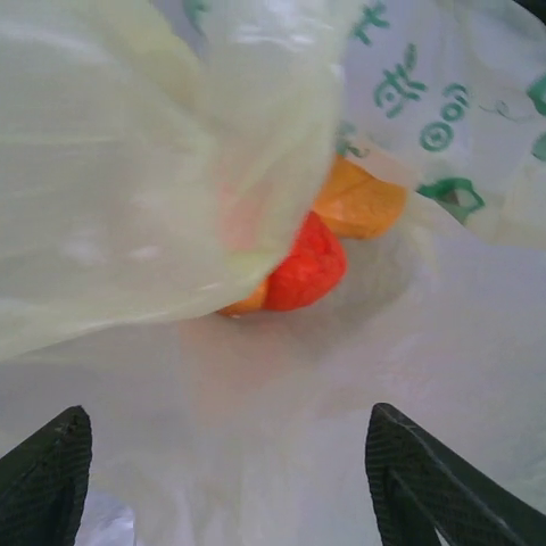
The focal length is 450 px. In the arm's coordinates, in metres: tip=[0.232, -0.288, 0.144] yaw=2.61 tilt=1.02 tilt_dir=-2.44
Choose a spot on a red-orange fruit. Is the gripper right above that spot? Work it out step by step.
Red-orange fruit: pixel (309, 267)
Going straight down, the gripper lands at: (85, 462)
Offset right in the image: about 0.099 m
Offset up in the image: about 0.100 m
Image right, in the arm's axes = (cos(yaw), sin(yaw)) = (cos(2.61), sin(2.61)) = (-0.862, 0.507)
Image up, in the arm's axes = (-sin(yaw), cos(yaw)) = (-0.507, -0.862)
Move = offset right * image right + offset up * image up = 0.099 * (-0.862, 0.507) + 0.100 * (-0.507, -0.862) = (-0.136, -0.036) m
Target = tip + move = (0.232, -0.288) + (-0.136, -0.036) = (0.096, -0.324) m
Distance to move = sqrt((-0.136)^2 + (-0.036)^2) = 0.141 m
Lined up (within 0.02 m)? 0.141 >= 0.02, so no
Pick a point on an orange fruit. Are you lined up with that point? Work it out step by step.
Orange fruit: pixel (361, 203)
Going straight down, the gripper lands at: (85, 462)
Offset right in the image: about 0.147 m
Offset up in the image: about 0.158 m
Image right, in the arm's axes = (cos(yaw), sin(yaw)) = (cos(2.61), sin(2.61)) = (-0.862, 0.507)
Image up, in the arm's axes = (-sin(yaw), cos(yaw)) = (-0.507, -0.862)
Move = offset right * image right + offset up * image up = 0.147 * (-0.862, 0.507) + 0.158 * (-0.507, -0.862) = (-0.207, -0.062) m
Target = tip + move = (0.232, -0.288) + (-0.207, -0.062) = (0.025, -0.350) m
Distance to move = sqrt((-0.207)^2 + (-0.062)^2) = 0.216 m
Lined up (within 0.02 m)? 0.216 >= 0.02, so no
